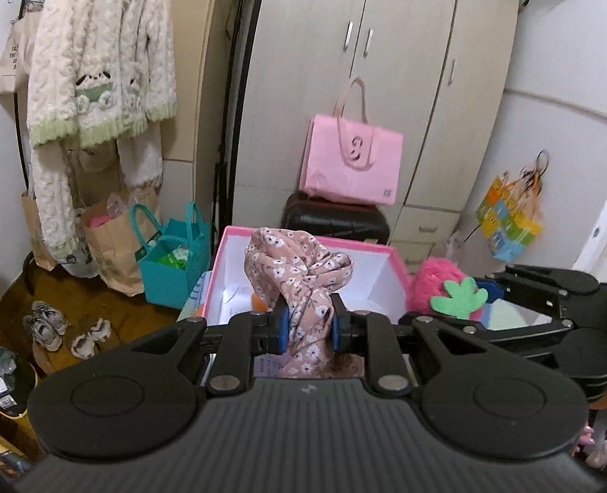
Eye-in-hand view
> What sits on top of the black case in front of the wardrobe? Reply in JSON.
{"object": "pink handbag"}
> Is the spot at (x=275, y=257) set back farther from the camera than the spot at (x=277, y=333)?
yes
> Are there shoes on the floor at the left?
Yes, there are shoes on the floor at the left.
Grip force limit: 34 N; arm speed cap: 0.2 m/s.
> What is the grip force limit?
The grip force limit is 34 N.
> the spot at (x=408, y=120) further from lens than the floral cloth at (x=299, y=280)
yes
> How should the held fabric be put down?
Lower it gently, then release.
